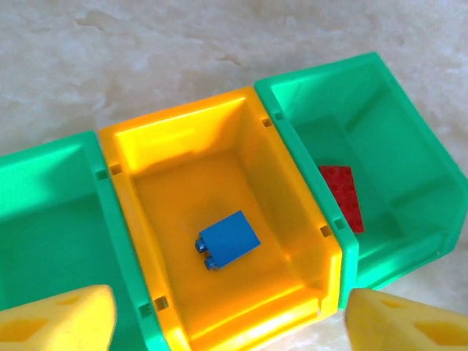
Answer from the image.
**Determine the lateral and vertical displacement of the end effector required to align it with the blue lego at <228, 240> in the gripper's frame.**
1 millimetre to the left and 66 millimetres down

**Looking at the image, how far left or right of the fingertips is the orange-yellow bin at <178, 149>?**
43 millimetres to the left

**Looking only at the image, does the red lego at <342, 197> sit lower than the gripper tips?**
no

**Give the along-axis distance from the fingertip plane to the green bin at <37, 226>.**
145 millimetres

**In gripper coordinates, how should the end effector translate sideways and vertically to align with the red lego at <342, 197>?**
100 millimetres to the right; 53 millimetres down

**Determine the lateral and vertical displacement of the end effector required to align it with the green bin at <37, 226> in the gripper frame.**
160 millimetres to the left; 67 millimetres down

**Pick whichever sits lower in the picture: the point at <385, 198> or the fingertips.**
the fingertips

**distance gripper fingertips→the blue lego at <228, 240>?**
143 millimetres

